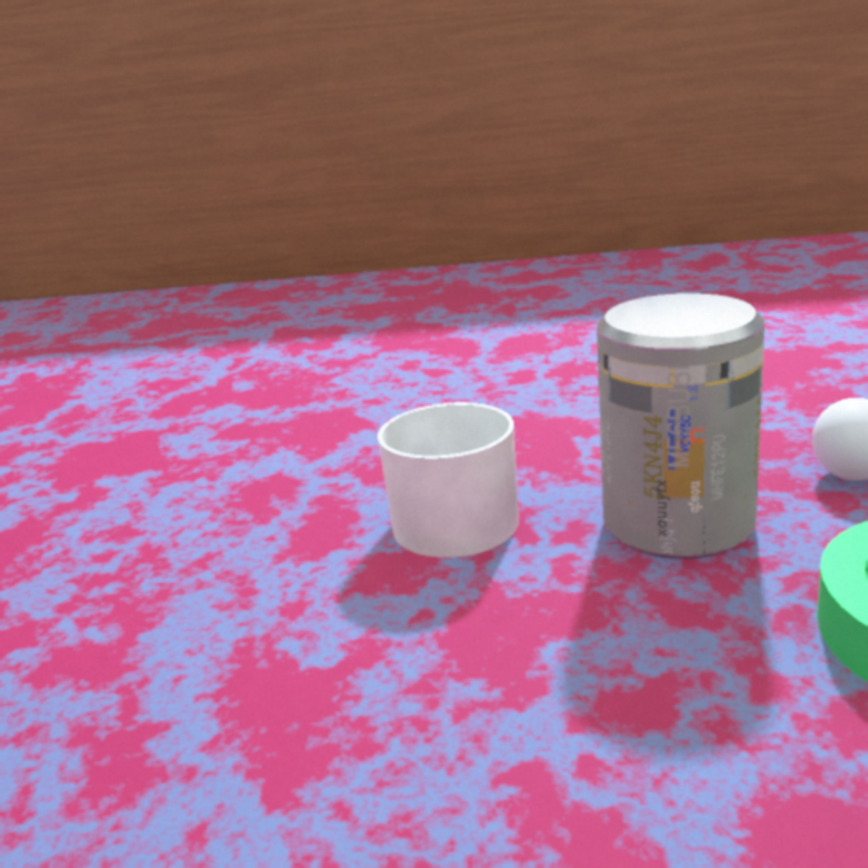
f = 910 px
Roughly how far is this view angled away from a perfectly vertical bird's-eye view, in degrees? 67 deg
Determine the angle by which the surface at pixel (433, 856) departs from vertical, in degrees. 90 deg
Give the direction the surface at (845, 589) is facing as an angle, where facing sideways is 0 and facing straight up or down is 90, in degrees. 90 deg
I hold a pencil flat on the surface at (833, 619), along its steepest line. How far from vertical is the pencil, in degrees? 0 deg
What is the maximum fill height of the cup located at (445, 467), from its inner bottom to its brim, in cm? 5 cm
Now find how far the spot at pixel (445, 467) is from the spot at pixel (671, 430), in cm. 11 cm
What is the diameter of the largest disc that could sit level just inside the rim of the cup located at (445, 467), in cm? 7 cm
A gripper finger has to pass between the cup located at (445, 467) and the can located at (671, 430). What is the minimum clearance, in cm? 4 cm
